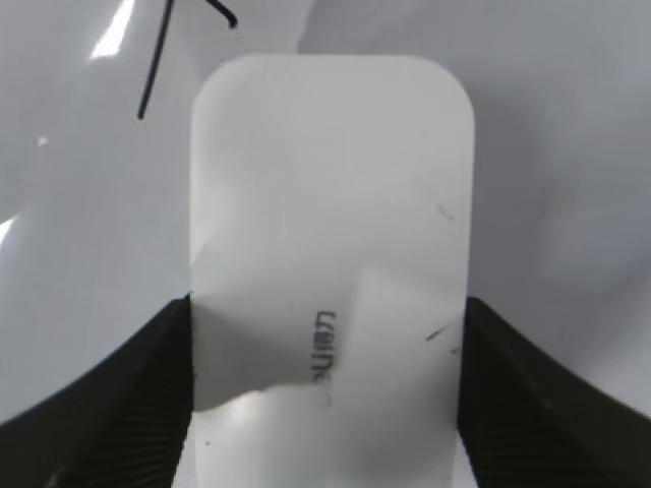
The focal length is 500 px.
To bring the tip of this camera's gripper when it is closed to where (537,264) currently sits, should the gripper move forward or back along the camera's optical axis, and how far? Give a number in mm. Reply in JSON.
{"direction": "forward", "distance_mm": 40}

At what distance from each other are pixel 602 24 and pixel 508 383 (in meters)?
0.109

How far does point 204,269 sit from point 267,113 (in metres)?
0.036

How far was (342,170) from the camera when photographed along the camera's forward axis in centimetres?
10.4

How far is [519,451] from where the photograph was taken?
8.2 centimetres

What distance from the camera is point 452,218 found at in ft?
0.341

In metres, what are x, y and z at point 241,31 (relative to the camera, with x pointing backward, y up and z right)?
(-0.156, 0.061, -0.027)

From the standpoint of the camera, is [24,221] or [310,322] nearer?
[310,322]

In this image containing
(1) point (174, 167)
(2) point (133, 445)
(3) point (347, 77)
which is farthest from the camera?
(1) point (174, 167)

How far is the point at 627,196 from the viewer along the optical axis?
151mm

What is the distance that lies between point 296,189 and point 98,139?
10.4cm

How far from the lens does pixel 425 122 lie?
0.102 meters

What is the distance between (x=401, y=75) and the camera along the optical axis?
10.2 centimetres

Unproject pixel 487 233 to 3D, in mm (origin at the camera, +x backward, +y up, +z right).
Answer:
(-161, -3, 52)

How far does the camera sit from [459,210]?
10.4 centimetres

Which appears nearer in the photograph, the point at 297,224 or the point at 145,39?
the point at 297,224

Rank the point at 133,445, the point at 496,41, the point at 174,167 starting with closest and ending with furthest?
the point at 133,445, the point at 496,41, the point at 174,167

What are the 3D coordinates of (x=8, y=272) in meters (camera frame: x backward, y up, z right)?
(-0.195, -0.018, -0.124)

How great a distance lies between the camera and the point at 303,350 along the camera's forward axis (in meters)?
0.108

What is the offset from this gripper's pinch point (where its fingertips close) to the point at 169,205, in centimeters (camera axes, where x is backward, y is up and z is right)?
(-5.6, 3.2, -5.5)

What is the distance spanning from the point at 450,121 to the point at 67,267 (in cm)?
15.7

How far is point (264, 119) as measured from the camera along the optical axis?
10.4 cm

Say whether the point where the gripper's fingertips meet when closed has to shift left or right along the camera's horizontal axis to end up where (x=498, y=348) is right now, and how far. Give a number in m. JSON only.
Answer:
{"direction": "right", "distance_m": 0.033}

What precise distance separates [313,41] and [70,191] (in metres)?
0.103

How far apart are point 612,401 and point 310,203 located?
2.49 inches

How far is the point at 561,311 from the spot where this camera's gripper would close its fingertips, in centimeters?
8.9

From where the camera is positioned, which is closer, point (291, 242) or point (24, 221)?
point (291, 242)
